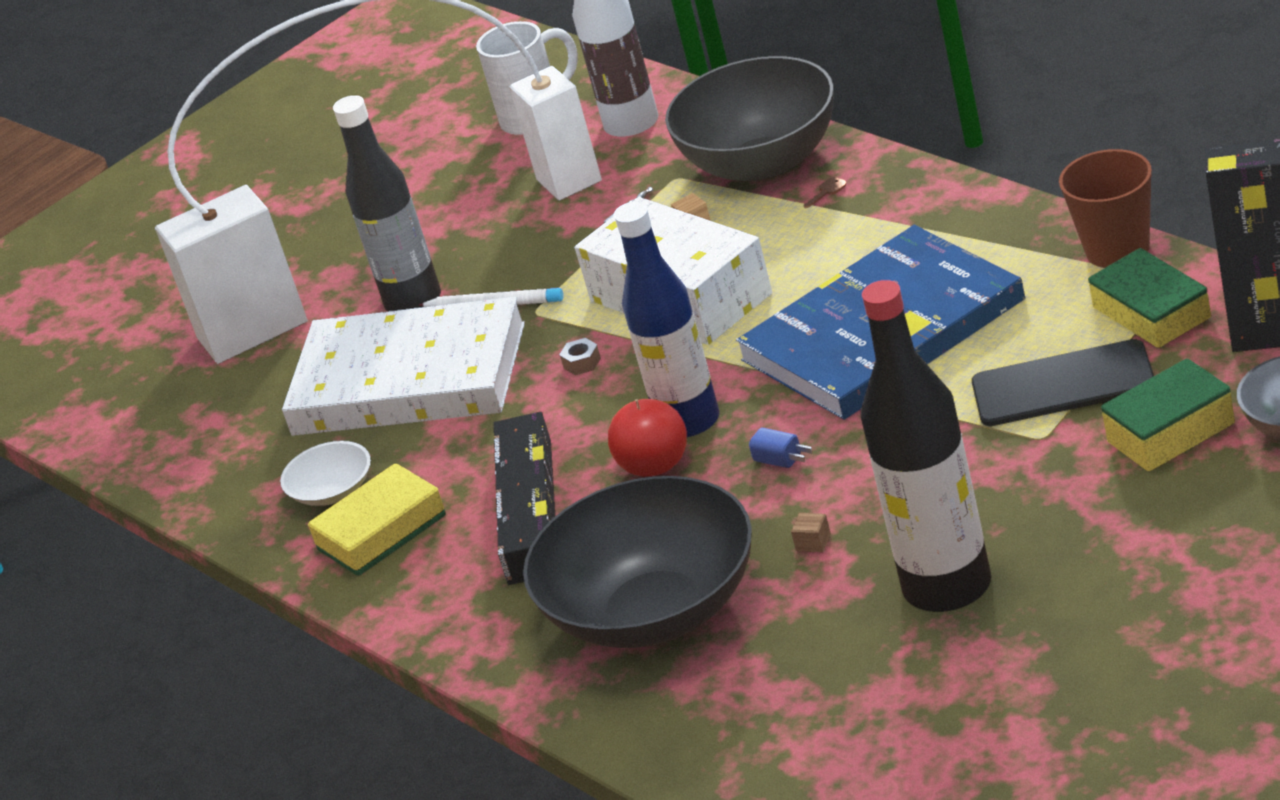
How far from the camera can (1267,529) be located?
2.61 m

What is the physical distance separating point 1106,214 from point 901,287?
203 millimetres

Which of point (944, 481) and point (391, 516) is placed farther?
point (391, 516)

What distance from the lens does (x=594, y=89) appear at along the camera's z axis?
3327 mm

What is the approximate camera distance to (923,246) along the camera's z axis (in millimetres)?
3006

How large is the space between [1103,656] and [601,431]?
0.59 metres

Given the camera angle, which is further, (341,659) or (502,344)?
(341,659)

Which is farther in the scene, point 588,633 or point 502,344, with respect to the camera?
point 502,344

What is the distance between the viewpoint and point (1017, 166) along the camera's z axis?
186.73 inches

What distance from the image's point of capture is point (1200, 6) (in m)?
4.99

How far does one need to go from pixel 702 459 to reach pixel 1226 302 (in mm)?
485

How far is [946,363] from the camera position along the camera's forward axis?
2891 mm

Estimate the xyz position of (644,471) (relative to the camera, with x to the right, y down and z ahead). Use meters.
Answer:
(0.004, 0.064, 2.834)

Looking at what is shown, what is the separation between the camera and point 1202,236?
449.2 cm

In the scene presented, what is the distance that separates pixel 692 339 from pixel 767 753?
1.521 ft

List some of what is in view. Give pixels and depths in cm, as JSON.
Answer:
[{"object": "box", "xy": [699, 260], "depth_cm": 299.8}, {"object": "marker", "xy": [520, 296], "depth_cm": 312.0}]

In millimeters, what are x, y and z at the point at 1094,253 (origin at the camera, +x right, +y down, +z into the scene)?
(422, -136, 2946)

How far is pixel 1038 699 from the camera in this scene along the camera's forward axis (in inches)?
98.90
